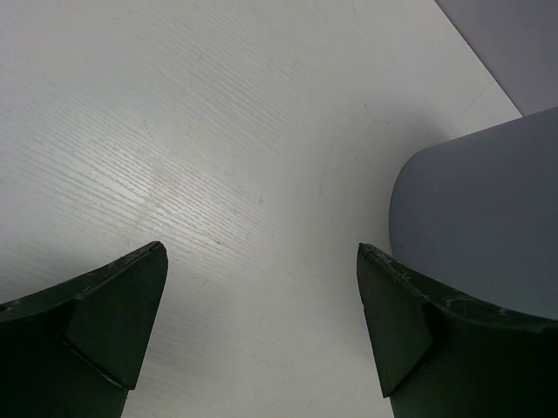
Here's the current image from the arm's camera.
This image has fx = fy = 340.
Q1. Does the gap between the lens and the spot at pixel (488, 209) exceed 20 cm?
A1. Yes

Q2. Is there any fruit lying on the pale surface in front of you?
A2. No, there's no fruit.

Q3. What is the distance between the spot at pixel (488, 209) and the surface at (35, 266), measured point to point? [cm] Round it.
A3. 33 cm or so.

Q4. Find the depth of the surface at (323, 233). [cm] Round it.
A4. Maybe 32 cm.

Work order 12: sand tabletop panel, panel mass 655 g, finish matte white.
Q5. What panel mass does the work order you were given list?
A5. The work order lists a panel mass of 655 g.

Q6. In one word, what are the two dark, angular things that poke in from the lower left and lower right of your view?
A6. Fingers

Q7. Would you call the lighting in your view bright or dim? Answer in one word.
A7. Dim

